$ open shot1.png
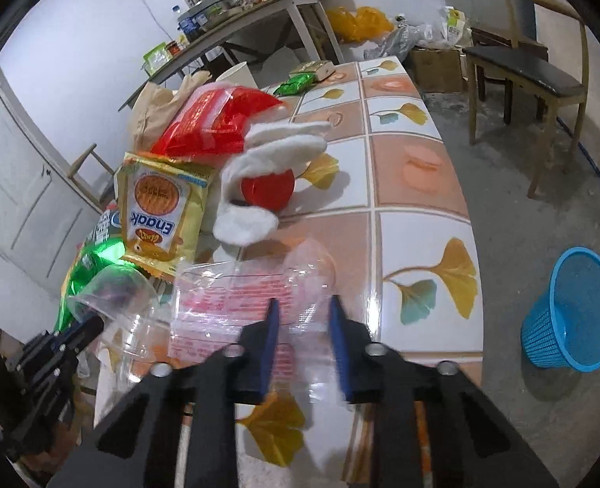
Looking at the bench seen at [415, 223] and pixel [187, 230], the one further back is pixel [187, 230].
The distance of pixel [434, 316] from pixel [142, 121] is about 31.0 centimetres.
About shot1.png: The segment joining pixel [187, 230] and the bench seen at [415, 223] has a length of 17.8 centimetres.
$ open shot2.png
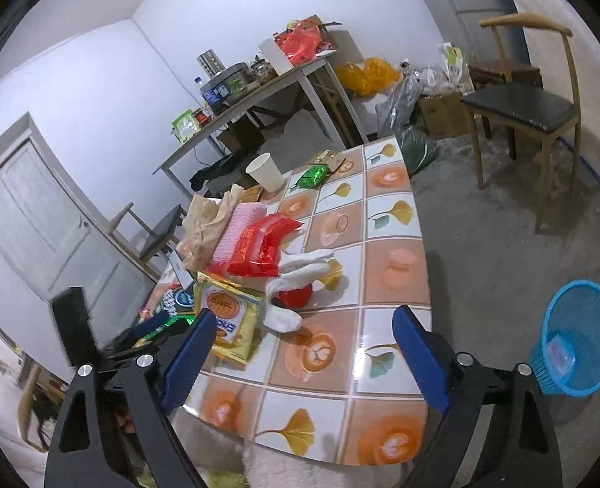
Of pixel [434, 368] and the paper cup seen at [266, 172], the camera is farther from the paper cup seen at [266, 172].
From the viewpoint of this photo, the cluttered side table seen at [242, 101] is 89.9 centimetres away.
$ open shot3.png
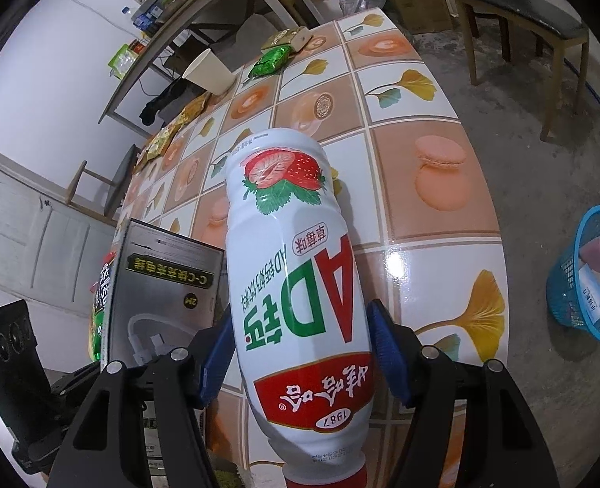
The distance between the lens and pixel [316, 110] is 20.7 centimetres.
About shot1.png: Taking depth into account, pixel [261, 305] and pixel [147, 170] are 15.1 centimetres apart.
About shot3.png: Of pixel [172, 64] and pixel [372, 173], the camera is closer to pixel [372, 173].
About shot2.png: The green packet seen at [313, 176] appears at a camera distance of 49.9 centimetres.
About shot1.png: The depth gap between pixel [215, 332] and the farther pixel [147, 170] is 3.6 centimetres.
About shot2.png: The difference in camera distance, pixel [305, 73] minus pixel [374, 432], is 67.2 centimetres.
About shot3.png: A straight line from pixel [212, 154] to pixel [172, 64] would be 189.1 centimetres long.
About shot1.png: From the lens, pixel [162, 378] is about 6.2 centimetres away.
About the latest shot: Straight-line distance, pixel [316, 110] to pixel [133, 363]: 25.8 centimetres.
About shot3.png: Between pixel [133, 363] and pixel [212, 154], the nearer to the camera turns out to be pixel [133, 363].
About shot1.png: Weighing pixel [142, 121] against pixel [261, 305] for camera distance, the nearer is pixel [261, 305].
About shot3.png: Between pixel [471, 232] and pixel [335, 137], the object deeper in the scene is pixel [335, 137].
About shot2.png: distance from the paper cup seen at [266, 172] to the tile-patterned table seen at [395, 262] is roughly 40.1 centimetres
